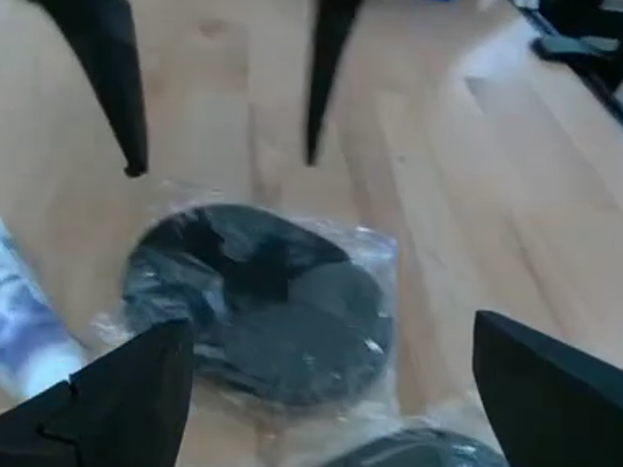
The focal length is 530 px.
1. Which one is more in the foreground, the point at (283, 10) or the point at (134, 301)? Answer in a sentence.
The point at (134, 301) is the nearer one.
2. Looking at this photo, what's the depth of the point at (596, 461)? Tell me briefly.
Maybe 7.2 centimeters.
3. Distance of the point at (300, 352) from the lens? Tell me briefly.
Somewhere near 17.5 centimeters.
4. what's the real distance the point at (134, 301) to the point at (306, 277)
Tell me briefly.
6.2 centimeters or so.
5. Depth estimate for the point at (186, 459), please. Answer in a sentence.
Its depth is about 15.4 centimeters.
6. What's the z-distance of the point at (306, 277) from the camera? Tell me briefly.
Roughly 19.6 centimeters from the viewpoint.
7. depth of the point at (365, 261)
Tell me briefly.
Looks like 22.3 centimeters.
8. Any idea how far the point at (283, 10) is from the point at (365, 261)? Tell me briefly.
25.3 centimeters
